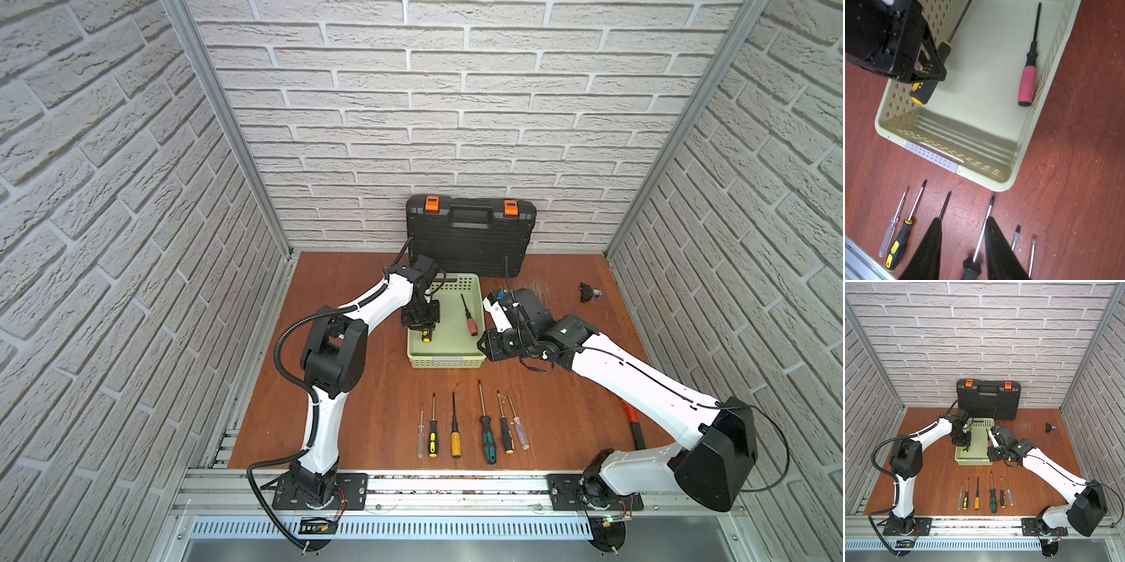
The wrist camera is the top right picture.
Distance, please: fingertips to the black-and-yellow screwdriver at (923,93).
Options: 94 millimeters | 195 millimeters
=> 195 millimeters
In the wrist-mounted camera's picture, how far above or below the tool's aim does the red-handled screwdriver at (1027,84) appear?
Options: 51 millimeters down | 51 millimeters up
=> 51 millimeters up
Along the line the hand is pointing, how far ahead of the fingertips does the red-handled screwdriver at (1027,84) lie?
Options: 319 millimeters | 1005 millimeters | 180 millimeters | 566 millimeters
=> 180 millimeters
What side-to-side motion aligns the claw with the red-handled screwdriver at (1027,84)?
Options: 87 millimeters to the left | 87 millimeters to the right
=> 87 millimeters to the right
